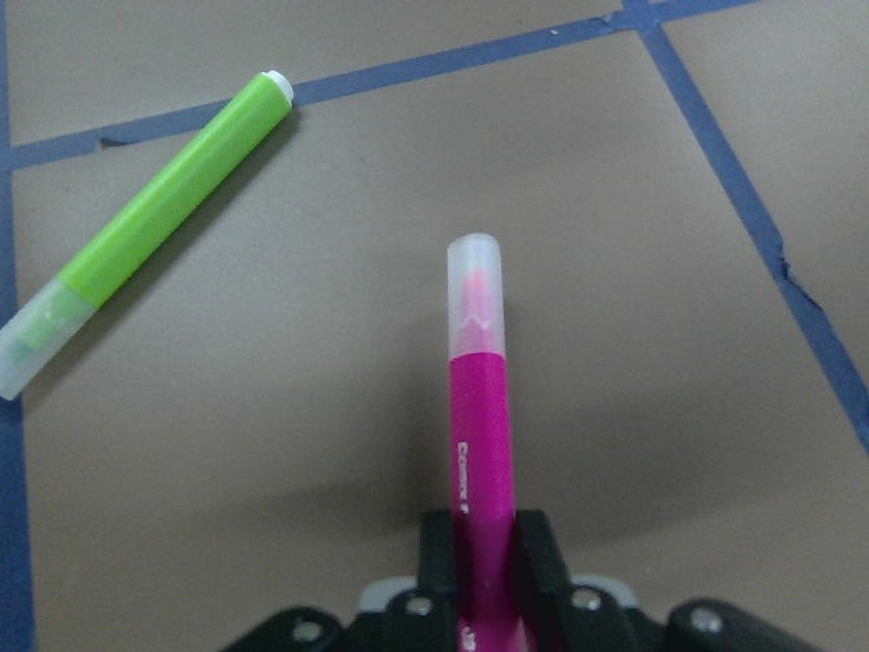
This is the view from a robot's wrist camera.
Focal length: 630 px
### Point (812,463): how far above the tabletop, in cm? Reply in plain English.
Relative to the tabletop, the height of point (812,463) is 0.0 centimeters.

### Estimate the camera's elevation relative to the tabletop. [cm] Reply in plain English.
The camera is 18.0 centimeters above the tabletop.

